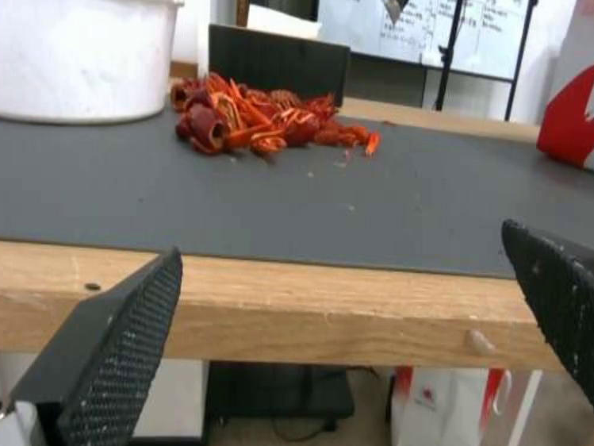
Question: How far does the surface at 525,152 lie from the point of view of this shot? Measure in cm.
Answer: The camera is 52.0 cm from the surface at 525,152.

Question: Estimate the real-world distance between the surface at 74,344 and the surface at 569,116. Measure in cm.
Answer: It's about 60.1 cm.

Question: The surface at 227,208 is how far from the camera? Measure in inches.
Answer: The camera is 9.2 in from the surface at 227,208.

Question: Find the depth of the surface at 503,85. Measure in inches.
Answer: Looks like 107.1 in.

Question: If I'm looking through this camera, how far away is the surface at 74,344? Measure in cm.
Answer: About 7.7 cm from the camera.

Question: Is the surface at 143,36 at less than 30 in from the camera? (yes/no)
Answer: yes

